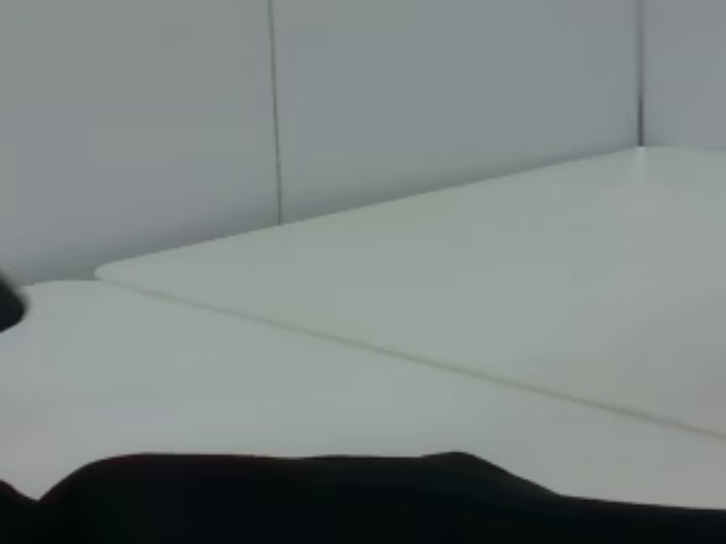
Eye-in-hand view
Point <16, 63> sits 89.9 cm from the camera.
Depth-wise, of point <481, 214> and point <560, 473>, the nearer is point <560, 473>.
Point <369, 371> lies at roughly 69.9 cm from the camera.
